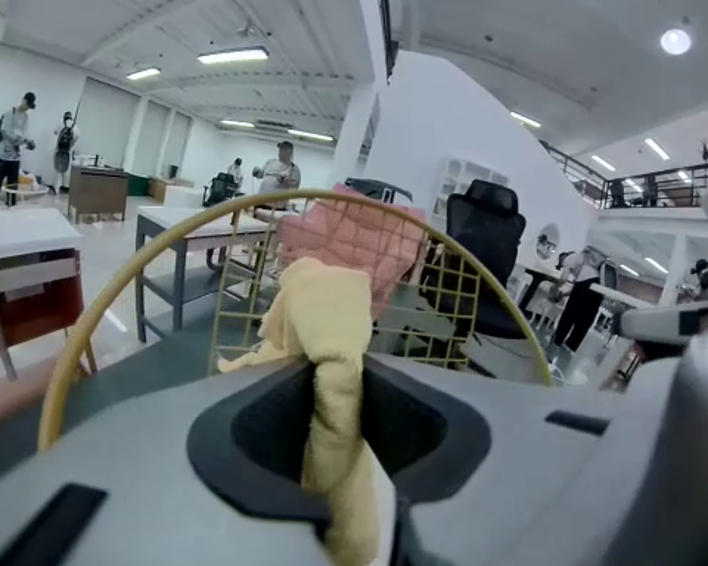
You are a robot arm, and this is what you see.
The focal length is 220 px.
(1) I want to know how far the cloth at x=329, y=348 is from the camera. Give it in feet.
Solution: 0.3
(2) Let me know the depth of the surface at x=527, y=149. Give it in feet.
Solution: 8.9
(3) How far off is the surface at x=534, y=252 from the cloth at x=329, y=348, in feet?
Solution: 13.9
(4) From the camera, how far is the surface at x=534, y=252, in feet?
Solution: 10.1
